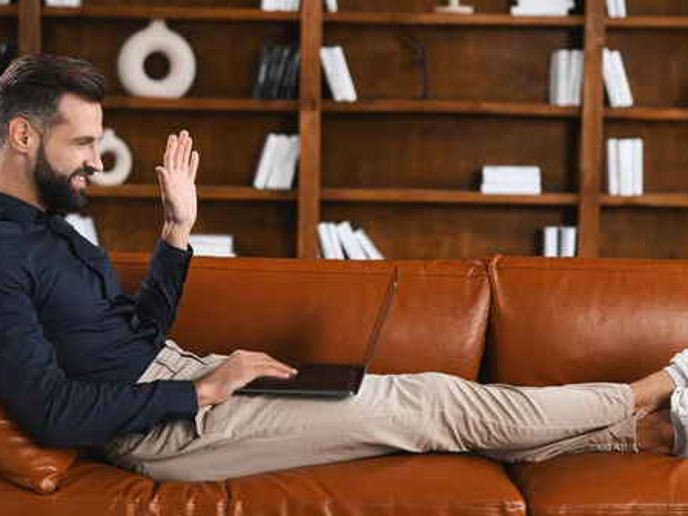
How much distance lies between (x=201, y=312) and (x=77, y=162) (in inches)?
20.0

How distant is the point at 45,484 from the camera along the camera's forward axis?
1.81 meters

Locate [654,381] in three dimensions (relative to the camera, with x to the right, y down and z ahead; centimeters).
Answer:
(63, 25, 220)

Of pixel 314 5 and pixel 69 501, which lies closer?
pixel 69 501

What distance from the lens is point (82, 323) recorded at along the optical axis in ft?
6.72

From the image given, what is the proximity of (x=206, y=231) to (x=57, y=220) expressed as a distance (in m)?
2.53

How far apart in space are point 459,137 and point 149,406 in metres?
2.90

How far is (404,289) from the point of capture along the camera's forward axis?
8.10ft

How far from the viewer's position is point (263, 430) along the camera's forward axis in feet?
6.48

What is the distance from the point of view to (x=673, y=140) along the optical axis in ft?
15.0

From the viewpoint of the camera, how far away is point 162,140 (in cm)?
461

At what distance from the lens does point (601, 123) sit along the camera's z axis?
171 inches

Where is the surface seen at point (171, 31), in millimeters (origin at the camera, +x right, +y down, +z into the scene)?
(-710, -931, 4497)

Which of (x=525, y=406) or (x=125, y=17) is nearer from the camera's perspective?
(x=525, y=406)

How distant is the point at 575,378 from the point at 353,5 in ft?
8.32

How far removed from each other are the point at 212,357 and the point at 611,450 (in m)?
0.82

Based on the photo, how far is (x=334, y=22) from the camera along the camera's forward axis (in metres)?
4.45

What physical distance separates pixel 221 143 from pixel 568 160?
146 centimetres

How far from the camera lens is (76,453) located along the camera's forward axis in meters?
1.95

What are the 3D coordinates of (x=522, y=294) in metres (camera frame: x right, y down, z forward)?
(0.41, 0.08, 2.47)
